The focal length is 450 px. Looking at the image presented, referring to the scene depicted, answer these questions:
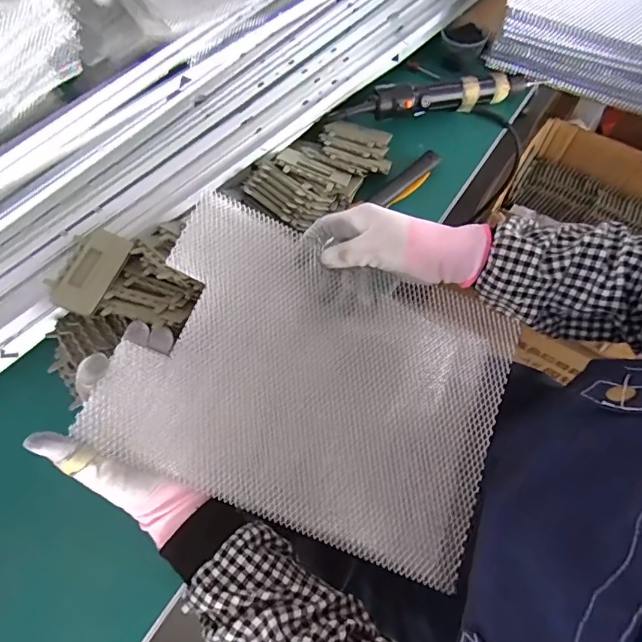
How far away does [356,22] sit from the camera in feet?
1.952

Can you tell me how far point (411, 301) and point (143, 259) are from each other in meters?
0.270

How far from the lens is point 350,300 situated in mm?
446

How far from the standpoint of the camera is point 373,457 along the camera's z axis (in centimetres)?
40.9

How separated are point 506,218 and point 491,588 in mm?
292

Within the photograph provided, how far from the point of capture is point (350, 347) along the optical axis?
43.3 cm

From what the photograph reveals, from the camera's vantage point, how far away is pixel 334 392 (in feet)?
1.390

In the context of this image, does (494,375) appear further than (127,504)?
Yes

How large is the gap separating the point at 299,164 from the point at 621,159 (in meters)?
0.576

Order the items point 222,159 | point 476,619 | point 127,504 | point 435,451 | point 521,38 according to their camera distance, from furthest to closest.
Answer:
point 521,38
point 222,159
point 435,451
point 127,504
point 476,619

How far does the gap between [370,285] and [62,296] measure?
0.294m

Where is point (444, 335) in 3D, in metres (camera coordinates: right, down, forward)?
(0.120, 0.014, 0.439)

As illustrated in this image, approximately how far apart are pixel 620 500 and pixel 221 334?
318 mm

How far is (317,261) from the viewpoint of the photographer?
453 millimetres

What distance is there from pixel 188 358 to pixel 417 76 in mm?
532

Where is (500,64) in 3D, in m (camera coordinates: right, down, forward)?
(0.255, -0.366, 0.646)

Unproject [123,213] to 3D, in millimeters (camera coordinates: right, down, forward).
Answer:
(-213, -116, 489)

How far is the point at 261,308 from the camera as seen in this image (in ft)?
1.420

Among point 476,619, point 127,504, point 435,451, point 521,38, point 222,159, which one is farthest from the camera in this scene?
point 521,38

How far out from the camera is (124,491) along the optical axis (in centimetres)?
35.6

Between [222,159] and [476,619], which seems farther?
[222,159]

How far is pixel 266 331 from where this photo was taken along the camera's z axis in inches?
16.90

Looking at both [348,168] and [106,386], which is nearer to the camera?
[106,386]
